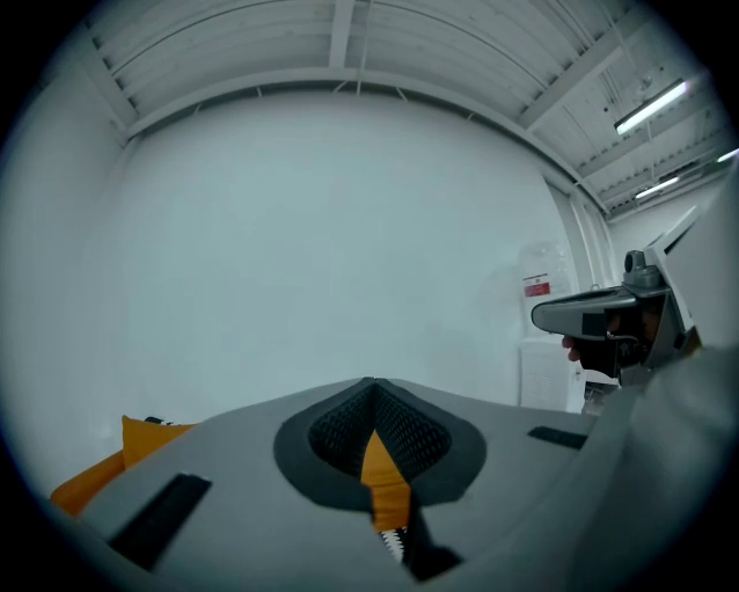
Any idea how far the white wall @ (345, 253) is from pixel (278, 217)?
=> I get 322 millimetres.
Given 1100 millimetres, is pixel (363, 153) nearer the camera than that?
=> yes
What's the spatial distance between pixel (309, 251) and pixel (216, 238)?
=> Around 425 millimetres, point to point.
How far off is pixel (370, 202) from pixel (363, 153)?
=> Somewhere around 321 millimetres.
